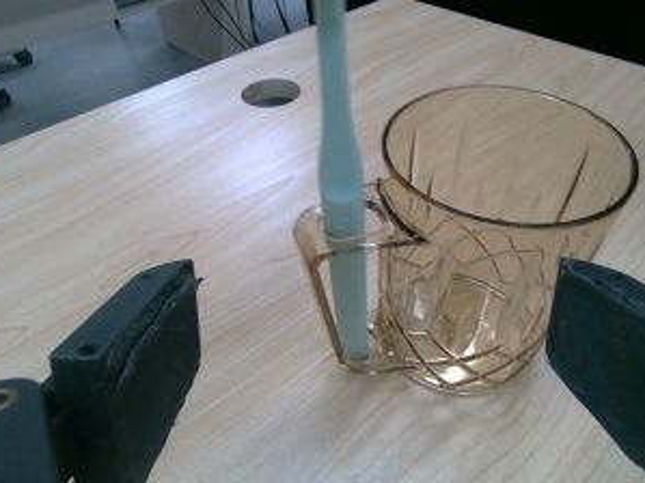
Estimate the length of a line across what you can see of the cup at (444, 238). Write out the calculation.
Physical size ≈ 12.7 cm
Opposite edges: (364, 372), (533, 91)
Size in pixels = √((533 − 364)² + (372 − 91)²) = 328 px
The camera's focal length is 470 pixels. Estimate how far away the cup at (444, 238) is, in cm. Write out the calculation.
Distance = focal length × physical size ÷ size in pixels = 470 × 12.7 ÷ 328 = 18.2 cm
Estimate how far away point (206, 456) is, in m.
0.182
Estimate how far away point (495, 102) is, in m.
0.174
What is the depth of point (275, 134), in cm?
34.2
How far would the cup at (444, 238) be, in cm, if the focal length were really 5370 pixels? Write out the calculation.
Distance = focal length × physical size ÷ size in pixels = 5370 × 12.7 ÷ 328 = 207.9 cm
